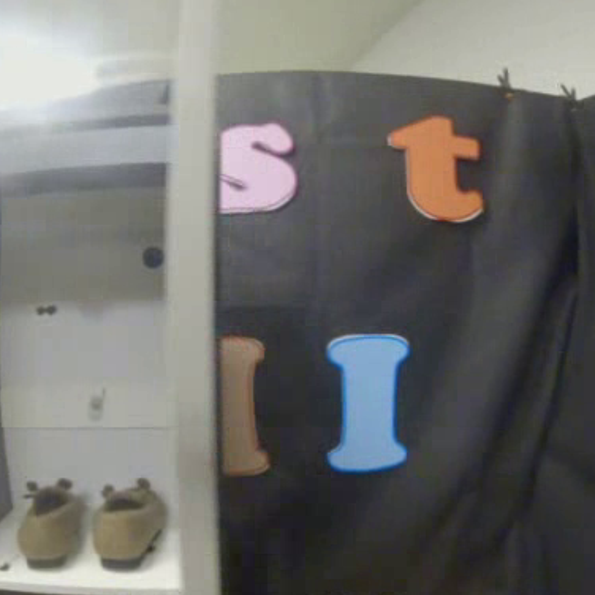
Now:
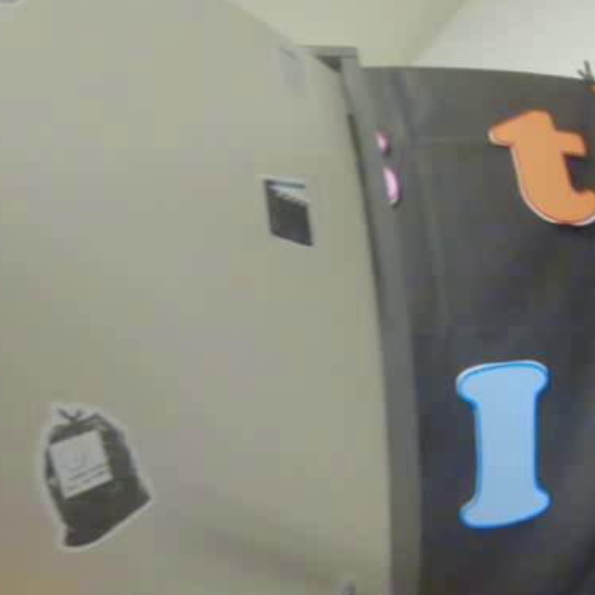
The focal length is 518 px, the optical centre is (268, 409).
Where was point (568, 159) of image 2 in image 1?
[459, 161]
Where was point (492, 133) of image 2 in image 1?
[392, 137]
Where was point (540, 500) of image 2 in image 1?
[398, 454]
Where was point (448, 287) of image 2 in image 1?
[329, 269]
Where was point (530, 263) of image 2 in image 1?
[408, 252]
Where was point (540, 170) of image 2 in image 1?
[429, 171]
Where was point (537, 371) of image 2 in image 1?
[400, 344]
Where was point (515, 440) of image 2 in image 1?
[376, 401]
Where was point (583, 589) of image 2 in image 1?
[438, 536]
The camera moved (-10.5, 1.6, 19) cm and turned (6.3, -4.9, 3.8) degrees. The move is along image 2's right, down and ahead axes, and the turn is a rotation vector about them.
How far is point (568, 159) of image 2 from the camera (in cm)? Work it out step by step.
Same point in image 1: (459, 161)
Lens distortion: too large to triangulate
Depth ≈ 68.9 cm
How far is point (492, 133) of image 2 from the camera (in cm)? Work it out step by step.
Same point in image 1: (392, 137)
Lens distortion: too large to triangulate
Depth ≈ 71.2 cm
